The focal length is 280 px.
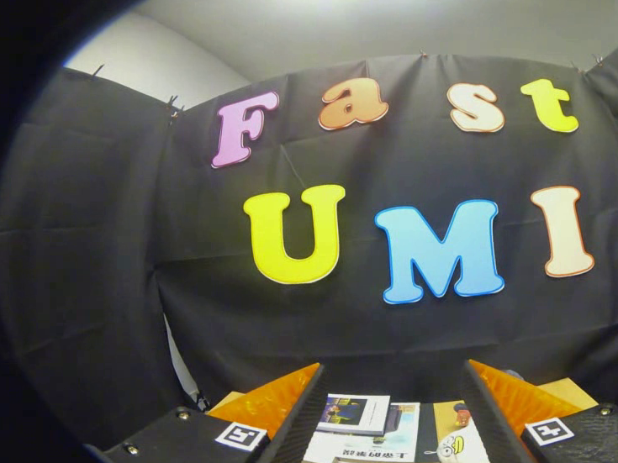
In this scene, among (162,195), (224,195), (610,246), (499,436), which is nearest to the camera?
(499,436)

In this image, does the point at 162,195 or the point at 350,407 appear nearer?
the point at 350,407

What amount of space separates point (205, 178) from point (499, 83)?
115.1cm

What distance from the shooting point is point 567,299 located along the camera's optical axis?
489 mm

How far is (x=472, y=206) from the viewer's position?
0.658 metres

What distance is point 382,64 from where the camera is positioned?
2.807ft

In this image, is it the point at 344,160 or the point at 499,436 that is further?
the point at 344,160

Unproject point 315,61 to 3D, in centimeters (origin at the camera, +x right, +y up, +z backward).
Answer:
(-9.5, 174.3, -205.1)

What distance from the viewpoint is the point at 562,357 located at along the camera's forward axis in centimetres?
45.6

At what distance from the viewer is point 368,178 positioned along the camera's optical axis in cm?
78.7

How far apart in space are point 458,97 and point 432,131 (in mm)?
203

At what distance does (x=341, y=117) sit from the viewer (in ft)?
2.845

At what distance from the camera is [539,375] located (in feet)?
1.590

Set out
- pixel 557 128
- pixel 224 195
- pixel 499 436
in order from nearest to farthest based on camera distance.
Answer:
pixel 499 436
pixel 557 128
pixel 224 195

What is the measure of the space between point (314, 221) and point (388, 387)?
618 millimetres

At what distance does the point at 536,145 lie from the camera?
1.948 ft

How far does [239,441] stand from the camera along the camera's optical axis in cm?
6.1

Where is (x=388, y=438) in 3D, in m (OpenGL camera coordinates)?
(0.125, -0.492, -0.403)

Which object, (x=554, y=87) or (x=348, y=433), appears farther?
(x=554, y=87)

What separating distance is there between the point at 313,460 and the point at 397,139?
974mm

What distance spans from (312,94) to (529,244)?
0.945 metres

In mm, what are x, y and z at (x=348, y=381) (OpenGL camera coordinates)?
(90, -522, -722)

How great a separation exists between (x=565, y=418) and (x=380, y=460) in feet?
1.691
